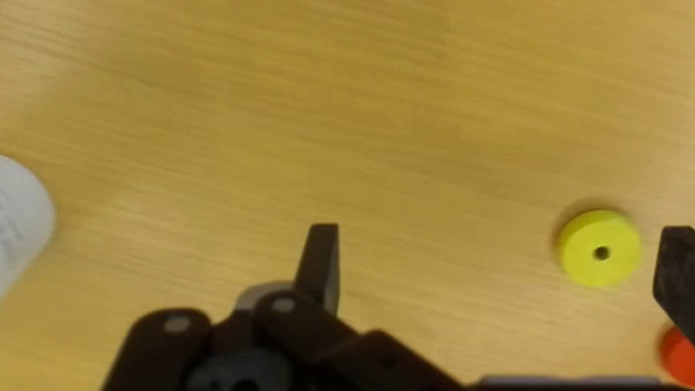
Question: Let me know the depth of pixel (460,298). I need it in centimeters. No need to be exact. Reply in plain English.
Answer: Relative to the camera, pixel (460,298) sits at a depth of 30 cm.

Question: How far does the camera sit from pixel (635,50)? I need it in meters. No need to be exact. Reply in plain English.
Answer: Pixel (635,50) appears at a camera distance of 0.23 m.

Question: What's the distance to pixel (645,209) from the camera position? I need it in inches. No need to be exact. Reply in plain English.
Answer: In this image, the depth of pixel (645,209) is roughly 10 in.

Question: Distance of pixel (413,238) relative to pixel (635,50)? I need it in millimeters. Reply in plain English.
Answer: The direct distance between pixel (635,50) and pixel (413,238) works out to 129 mm.

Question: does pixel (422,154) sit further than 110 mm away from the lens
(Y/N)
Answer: Y

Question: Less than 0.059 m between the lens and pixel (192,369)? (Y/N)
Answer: N

